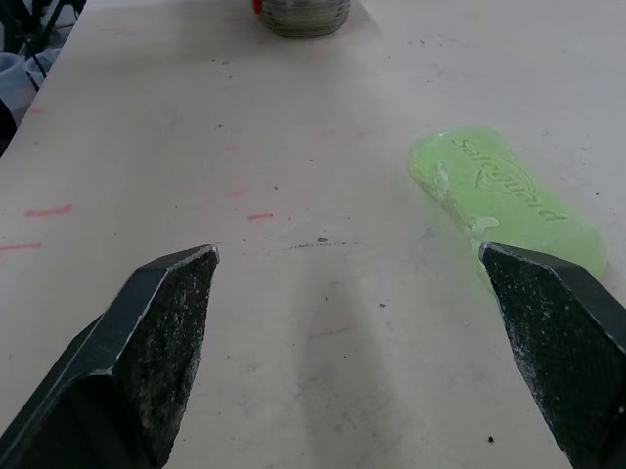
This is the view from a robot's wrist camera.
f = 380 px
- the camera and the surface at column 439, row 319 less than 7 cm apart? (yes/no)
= no
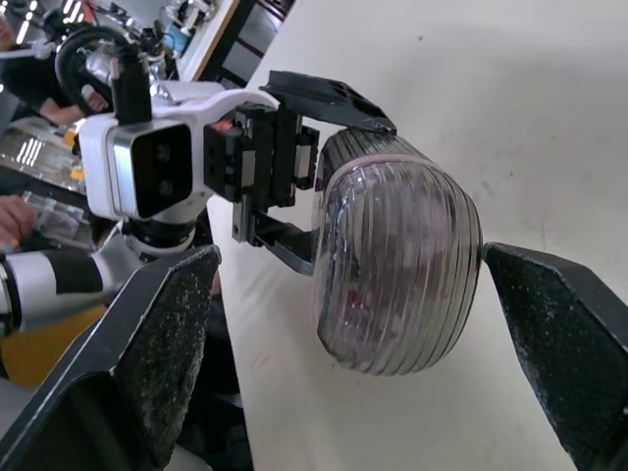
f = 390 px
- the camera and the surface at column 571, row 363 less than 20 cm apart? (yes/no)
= yes
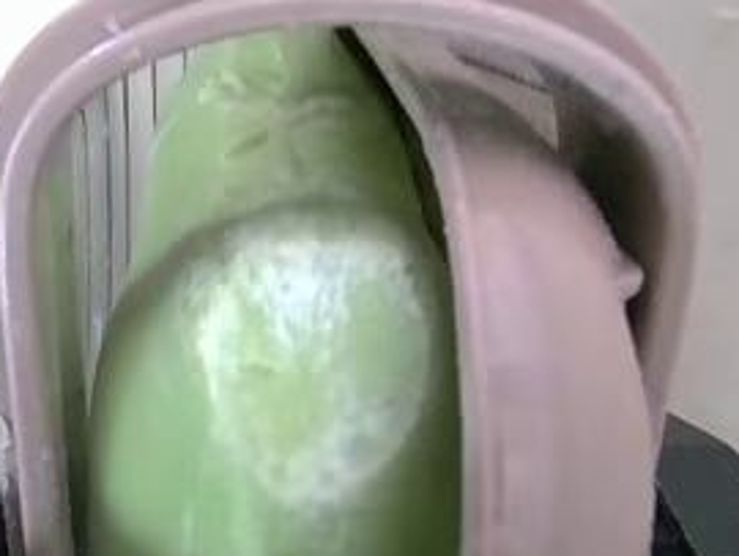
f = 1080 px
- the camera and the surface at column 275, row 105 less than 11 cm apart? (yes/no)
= yes
